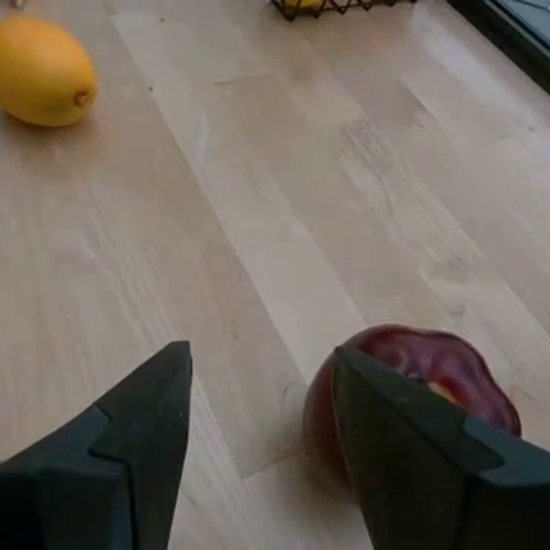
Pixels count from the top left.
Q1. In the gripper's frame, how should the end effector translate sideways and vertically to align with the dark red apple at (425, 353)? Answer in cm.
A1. Go 6.0 centimeters to the right and 2.9 centimeters down.

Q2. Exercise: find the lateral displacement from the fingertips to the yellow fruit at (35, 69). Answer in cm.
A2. 11.3 centimeters to the left, roughly.

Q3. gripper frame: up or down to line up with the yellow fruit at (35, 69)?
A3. For pointing at the yellow fruit at (35, 69), the required vertical shift in the gripper frame is up.

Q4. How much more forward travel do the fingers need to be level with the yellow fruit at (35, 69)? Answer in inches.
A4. About 7.9 inches.

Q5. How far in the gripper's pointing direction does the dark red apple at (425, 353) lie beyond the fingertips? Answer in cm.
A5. 5.4 centimeters in the pointing direction.

